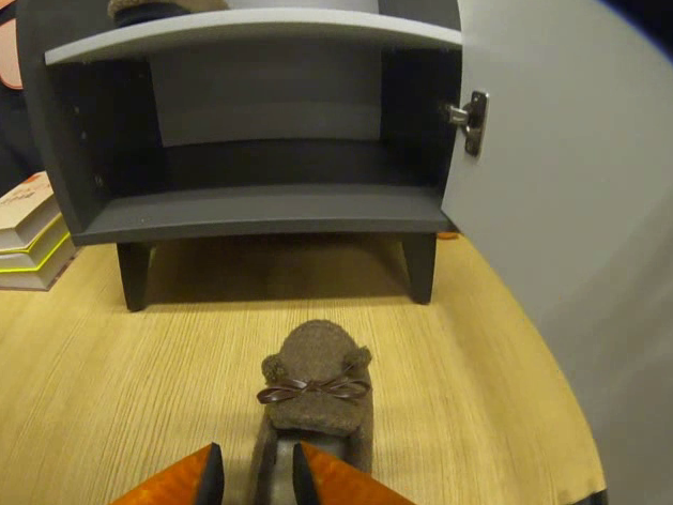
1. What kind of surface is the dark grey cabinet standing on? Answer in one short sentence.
It is standing on a light, wood-grain surface.
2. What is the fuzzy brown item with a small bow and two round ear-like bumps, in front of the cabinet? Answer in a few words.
A brown slipper
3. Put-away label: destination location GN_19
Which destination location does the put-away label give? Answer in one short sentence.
The label gives the destination location GN_19.
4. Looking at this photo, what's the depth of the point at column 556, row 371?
Close to 30.2 cm.
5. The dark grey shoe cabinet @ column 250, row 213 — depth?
Roughly 27.0 cm from the viewpoint.
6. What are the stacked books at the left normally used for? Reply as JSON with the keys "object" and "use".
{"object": "books", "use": "reading"}
